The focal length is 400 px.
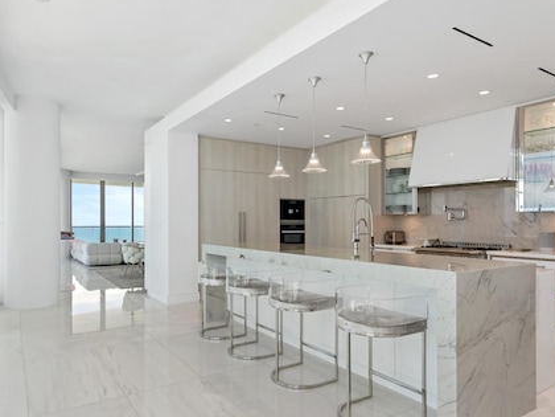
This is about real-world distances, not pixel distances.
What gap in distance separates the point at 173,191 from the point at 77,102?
6.21 ft

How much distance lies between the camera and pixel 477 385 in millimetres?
2309

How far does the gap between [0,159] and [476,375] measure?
19.4 feet

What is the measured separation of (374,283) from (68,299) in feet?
16.3

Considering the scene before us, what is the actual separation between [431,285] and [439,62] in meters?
2.16

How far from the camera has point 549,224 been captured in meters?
4.94

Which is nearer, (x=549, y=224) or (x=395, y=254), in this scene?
(x=395, y=254)

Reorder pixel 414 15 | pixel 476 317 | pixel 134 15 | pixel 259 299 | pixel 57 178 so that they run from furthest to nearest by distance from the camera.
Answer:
pixel 57 178
pixel 259 299
pixel 134 15
pixel 414 15
pixel 476 317

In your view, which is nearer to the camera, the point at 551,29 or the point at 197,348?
the point at 551,29

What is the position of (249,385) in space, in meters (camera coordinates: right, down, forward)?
(-0.22, 1.32, 2.93)

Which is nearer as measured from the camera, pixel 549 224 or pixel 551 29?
pixel 551 29

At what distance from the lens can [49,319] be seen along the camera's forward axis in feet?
15.5

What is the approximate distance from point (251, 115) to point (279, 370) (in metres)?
3.21

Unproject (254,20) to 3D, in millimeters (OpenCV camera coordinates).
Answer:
(-201, -1553, 3364)

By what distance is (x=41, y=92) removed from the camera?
517 cm

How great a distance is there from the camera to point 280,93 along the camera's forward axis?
4322mm

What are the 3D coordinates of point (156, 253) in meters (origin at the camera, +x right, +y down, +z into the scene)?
(-1.94, 0.72, 6.24)

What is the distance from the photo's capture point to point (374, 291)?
299 cm

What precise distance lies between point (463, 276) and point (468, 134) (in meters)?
3.63

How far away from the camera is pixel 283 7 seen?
3.16 metres

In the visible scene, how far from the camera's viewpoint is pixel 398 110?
5.08m

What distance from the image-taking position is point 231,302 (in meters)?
4.42

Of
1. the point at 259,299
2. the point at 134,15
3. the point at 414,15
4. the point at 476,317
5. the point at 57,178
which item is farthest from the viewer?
the point at 57,178
